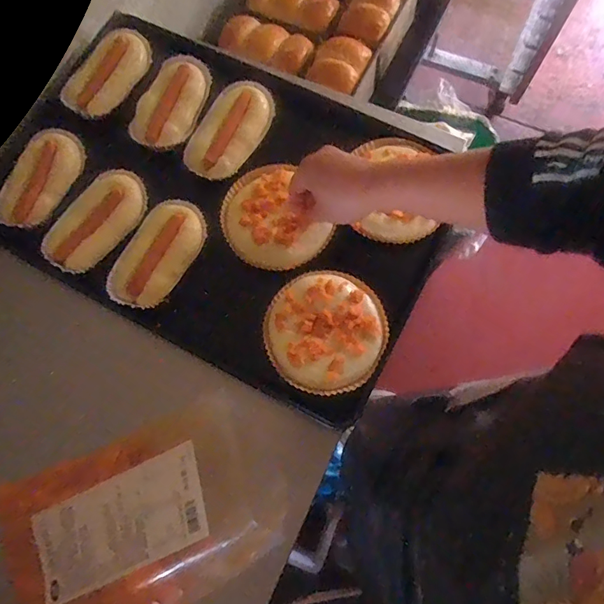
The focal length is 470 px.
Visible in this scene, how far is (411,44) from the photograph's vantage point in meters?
1.11

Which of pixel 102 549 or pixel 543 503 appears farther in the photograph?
pixel 102 549

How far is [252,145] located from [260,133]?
23 millimetres

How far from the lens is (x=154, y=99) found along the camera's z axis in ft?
2.18

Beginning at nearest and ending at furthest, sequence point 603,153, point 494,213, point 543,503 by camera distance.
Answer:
point 543,503 → point 603,153 → point 494,213

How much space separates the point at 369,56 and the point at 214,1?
13.59 inches

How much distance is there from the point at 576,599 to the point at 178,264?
0.52 meters

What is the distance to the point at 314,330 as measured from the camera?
573 mm

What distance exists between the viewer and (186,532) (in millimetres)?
449

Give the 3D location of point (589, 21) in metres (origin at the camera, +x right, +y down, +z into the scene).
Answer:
(1.119, -1.090, 1.819)

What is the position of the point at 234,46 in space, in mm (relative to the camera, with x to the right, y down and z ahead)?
(-140, -532, 972)

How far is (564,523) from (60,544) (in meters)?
0.49

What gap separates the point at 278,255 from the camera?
1.989 ft

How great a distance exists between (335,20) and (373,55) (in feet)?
0.40

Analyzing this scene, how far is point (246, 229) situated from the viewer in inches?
24.20

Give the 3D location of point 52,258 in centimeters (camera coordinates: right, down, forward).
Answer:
(-32.6, -5.7, 61.1)

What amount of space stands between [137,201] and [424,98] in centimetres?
141.4

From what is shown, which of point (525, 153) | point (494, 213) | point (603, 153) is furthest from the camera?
point (494, 213)

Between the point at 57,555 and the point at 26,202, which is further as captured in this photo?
the point at 26,202

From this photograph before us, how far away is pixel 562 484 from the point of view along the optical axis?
252mm

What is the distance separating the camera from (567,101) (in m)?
1.69

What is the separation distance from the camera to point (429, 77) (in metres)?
1.68

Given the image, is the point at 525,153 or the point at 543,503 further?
the point at 525,153
